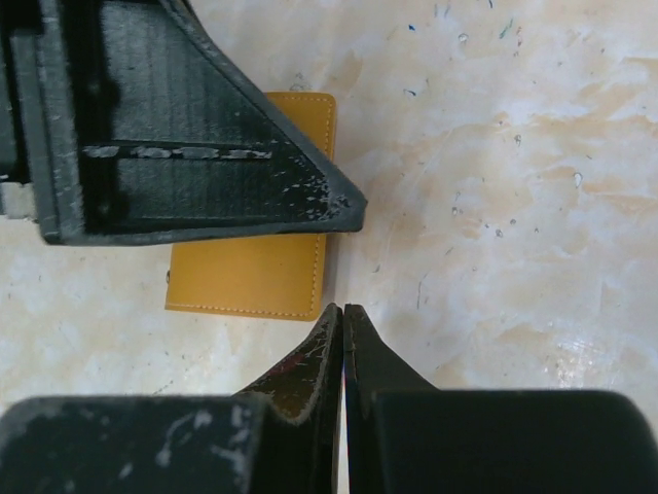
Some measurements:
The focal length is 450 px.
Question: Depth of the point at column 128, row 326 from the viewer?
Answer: 23.2 cm

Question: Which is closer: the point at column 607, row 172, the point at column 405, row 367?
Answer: The point at column 405, row 367

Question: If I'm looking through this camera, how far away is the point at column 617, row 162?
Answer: 17.6 cm

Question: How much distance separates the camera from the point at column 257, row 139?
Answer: 13.0 cm

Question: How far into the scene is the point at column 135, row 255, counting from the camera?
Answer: 23.8 cm

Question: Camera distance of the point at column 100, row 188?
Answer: 12.0 cm

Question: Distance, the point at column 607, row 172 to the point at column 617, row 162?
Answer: 0.6 cm

